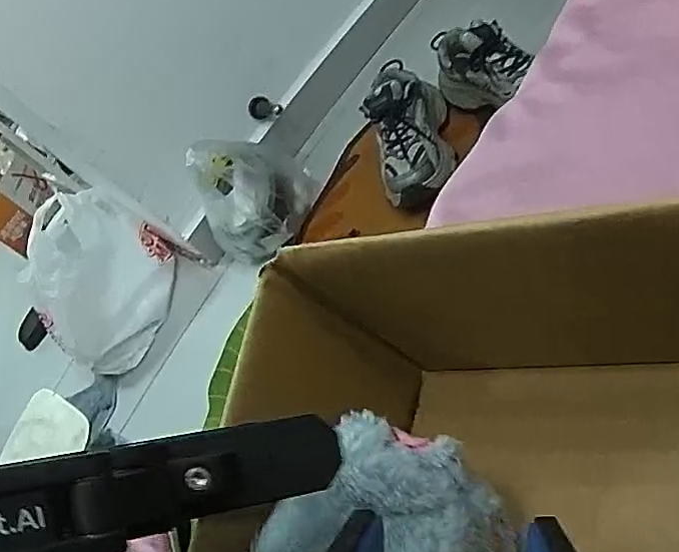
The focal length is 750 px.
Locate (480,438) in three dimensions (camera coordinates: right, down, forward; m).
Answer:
(0.053, 0.062, 0.277)

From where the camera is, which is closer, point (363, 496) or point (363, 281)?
point (363, 496)

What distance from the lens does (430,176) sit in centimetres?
105.8

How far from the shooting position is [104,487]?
0.428 ft

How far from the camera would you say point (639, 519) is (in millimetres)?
222

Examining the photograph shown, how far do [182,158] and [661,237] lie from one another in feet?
3.905

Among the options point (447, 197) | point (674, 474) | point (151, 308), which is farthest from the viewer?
point (151, 308)

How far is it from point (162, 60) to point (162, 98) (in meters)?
0.066

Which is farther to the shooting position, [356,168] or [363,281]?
[356,168]

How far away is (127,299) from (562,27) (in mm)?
1071

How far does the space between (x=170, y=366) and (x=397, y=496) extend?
1135 millimetres

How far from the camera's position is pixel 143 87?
122.2 centimetres

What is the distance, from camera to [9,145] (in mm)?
1464

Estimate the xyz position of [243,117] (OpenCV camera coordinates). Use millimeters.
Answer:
(-179, -290, 1346)

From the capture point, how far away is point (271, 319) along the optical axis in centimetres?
25.3

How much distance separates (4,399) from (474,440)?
1635 mm

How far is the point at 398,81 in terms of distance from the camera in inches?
42.25

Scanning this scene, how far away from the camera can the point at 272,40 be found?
4.362 ft

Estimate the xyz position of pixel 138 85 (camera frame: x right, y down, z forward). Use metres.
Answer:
(-0.346, -0.324, 1.216)

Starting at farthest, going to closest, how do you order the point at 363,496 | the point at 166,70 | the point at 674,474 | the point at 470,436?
the point at 166,70, the point at 470,436, the point at 674,474, the point at 363,496

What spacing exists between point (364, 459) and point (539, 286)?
0.256ft

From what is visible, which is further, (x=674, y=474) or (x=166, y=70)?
(x=166, y=70)

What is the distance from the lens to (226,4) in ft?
4.120
